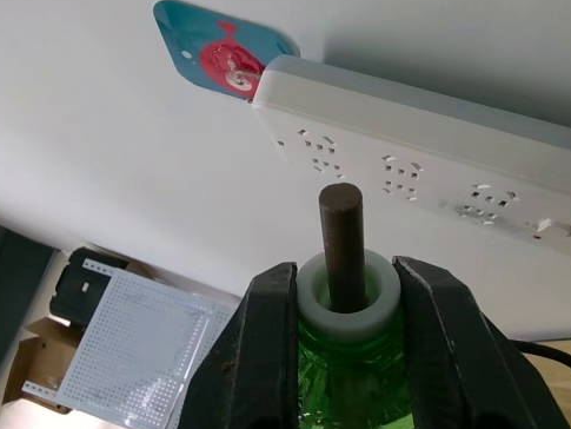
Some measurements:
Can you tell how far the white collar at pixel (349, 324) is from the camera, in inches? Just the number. 3.3
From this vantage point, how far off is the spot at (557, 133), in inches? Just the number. 6.4
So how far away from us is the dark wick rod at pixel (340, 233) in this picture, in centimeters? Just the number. 8.1
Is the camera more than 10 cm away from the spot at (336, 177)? yep
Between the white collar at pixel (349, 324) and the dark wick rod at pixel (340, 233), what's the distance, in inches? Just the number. 0.7
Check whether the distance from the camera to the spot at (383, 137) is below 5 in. nope
